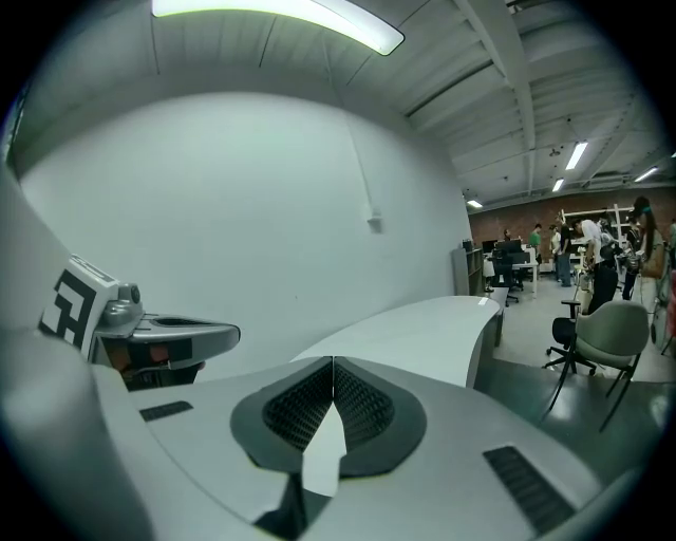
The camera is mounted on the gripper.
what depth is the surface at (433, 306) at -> 83.2 centimeters
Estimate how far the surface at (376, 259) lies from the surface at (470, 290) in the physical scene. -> 141.7 centimeters
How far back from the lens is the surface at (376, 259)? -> 91.0 centimeters
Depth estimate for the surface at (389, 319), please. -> 80.3 centimeters
